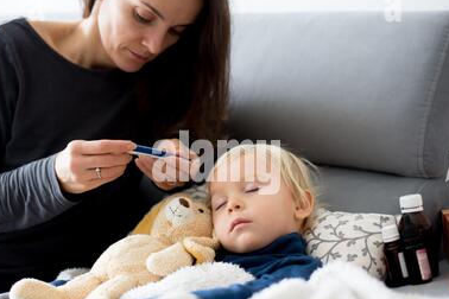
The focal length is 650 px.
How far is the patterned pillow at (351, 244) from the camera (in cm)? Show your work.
Endpoints: (305, 236), (384, 254)
Actual span ≈ 15.4 cm
Span in pixels = sqrt((384 - 305)^2 + (254 - 236)^2) = 81 px
Depth = focal length * actual span / span in pixels = 650 * 15.4 / 81 = 123.6 cm
